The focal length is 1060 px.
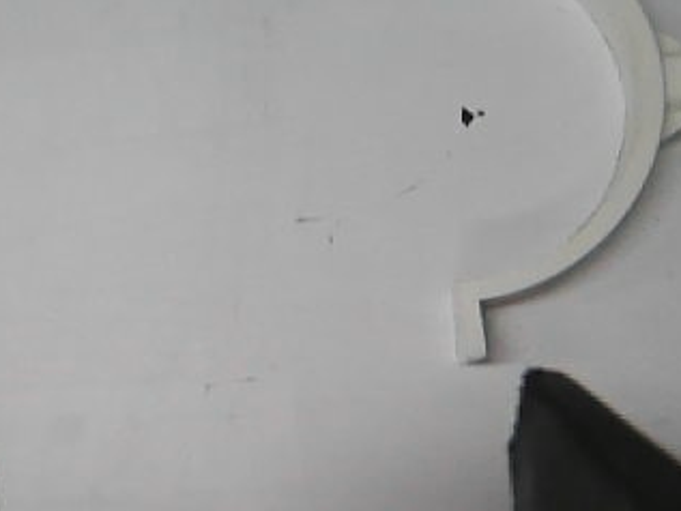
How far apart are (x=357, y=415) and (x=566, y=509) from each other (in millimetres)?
207

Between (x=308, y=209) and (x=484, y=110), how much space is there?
62 mm

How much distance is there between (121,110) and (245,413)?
0.335ft

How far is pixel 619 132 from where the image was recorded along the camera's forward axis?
1.060 feet

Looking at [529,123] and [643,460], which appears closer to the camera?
[643,460]

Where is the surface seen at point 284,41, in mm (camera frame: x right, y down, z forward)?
(-17, -68, 331)

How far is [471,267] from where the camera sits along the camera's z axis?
31.6cm

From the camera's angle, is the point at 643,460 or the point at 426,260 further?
the point at 426,260

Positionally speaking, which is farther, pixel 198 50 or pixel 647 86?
pixel 198 50

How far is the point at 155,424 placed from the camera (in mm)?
310

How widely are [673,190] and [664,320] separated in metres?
0.038

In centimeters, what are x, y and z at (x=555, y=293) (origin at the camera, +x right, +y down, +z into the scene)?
(6.1, 1.0, 31.4)

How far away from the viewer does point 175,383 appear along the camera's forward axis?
31.2cm

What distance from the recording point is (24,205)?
0.323m

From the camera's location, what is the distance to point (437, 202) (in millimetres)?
320

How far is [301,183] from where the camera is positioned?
322 mm

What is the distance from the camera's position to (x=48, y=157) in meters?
0.325

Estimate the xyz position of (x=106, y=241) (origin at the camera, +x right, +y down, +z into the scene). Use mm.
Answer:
(-72, -4, 320)

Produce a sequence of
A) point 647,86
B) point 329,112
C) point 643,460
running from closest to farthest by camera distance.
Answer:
point 643,460 → point 647,86 → point 329,112

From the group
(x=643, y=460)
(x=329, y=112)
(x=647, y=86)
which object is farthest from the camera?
(x=329, y=112)

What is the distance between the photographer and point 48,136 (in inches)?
12.86

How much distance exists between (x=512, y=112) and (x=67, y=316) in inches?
5.84

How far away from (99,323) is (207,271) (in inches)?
1.41
